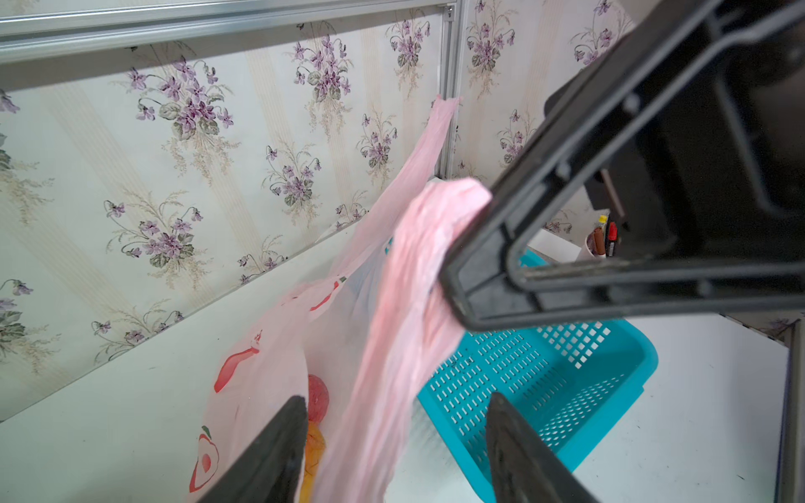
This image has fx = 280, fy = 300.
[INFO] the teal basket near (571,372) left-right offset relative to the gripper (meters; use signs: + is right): 0.247
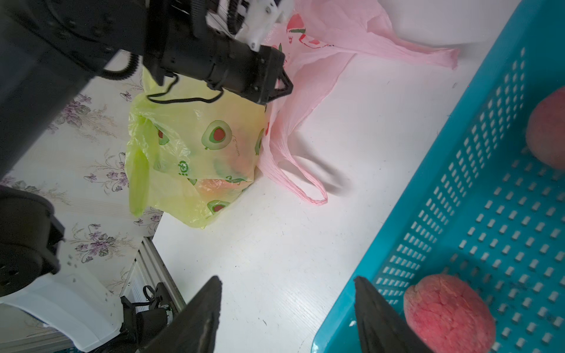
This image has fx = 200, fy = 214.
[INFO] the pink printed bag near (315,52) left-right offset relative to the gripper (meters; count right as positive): 0.055
